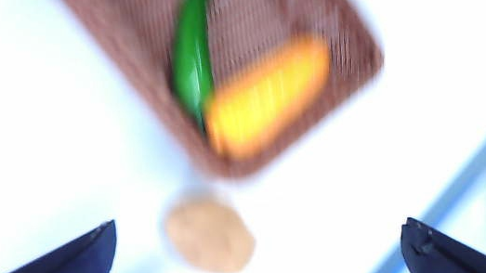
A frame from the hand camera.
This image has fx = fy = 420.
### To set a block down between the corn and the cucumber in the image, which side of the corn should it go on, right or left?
left

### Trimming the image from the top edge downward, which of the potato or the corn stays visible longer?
the potato

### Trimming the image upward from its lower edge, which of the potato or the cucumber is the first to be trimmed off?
the potato

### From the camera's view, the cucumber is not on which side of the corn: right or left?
right

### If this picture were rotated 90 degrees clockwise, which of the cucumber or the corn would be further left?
the corn

